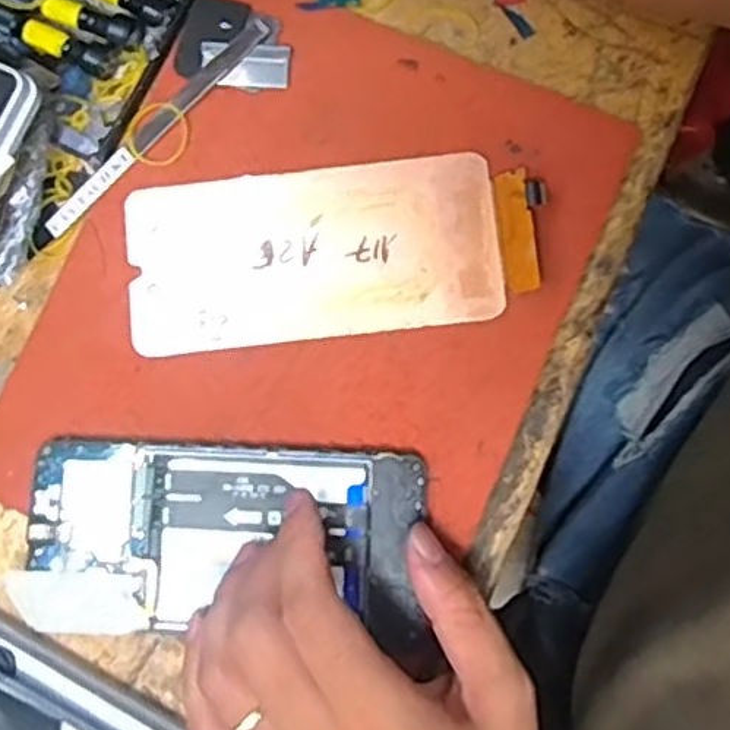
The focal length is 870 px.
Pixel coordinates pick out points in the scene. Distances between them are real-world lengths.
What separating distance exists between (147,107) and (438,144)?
13.0 cm

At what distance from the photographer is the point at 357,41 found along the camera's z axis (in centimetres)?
37.2

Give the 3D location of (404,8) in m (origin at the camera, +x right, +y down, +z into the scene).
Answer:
(0.018, -0.161, 0.376)

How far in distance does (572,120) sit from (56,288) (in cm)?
23.6

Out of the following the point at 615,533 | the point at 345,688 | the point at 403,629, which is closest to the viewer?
the point at 345,688

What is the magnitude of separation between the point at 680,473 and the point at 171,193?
11.75 inches

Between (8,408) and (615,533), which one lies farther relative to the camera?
(615,533)

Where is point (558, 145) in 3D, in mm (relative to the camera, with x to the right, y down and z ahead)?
(83, -95, 368)

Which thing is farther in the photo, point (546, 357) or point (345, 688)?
point (546, 357)

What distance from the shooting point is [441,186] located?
1.207ft

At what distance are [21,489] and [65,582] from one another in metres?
0.043

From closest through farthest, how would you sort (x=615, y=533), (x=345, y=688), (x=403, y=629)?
(x=345, y=688)
(x=403, y=629)
(x=615, y=533)

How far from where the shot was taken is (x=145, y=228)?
370 millimetres

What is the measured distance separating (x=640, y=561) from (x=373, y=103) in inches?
10.37

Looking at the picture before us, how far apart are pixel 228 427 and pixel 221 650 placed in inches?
3.50

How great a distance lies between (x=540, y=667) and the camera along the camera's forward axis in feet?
1.704

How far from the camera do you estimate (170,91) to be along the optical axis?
0.370 m

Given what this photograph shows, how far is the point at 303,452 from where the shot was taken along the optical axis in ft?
1.189

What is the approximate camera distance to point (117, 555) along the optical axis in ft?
1.183

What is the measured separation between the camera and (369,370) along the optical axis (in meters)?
0.368

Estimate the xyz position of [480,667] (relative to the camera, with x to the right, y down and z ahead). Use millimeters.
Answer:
(41, 106, 328)

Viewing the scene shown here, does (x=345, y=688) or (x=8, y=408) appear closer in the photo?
(x=345, y=688)

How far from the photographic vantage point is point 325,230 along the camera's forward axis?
1.207 feet
